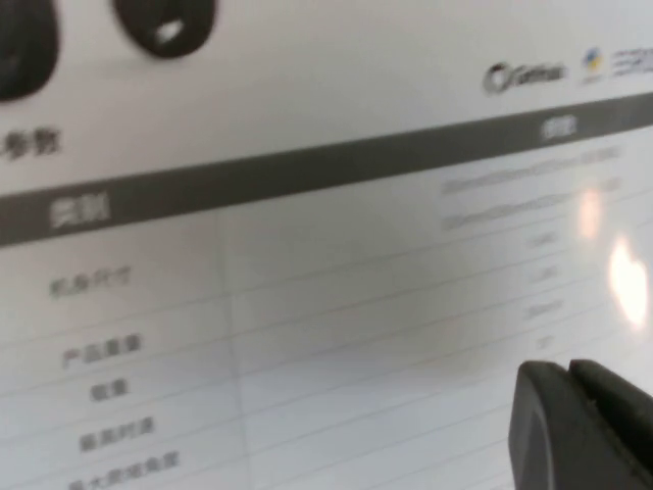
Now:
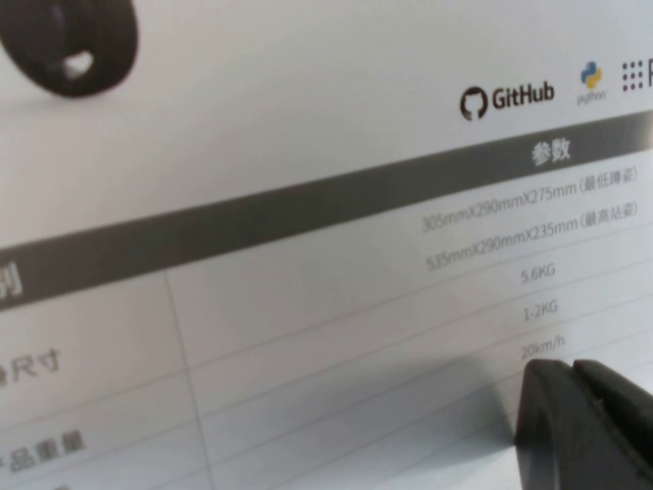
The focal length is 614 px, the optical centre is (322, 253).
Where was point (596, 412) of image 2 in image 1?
on the gripper
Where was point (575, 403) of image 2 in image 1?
on the gripper
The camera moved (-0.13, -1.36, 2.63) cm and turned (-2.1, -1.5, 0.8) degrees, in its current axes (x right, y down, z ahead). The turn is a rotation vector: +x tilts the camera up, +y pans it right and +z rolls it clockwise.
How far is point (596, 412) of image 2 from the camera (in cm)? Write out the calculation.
Same point in image 1: it moves with the camera, so can't triangulate
Depth ≈ 8.9 cm
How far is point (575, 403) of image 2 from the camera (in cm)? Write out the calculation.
Same point in image 1: it moves with the camera, so can't triangulate
Depth ≈ 9.2 cm
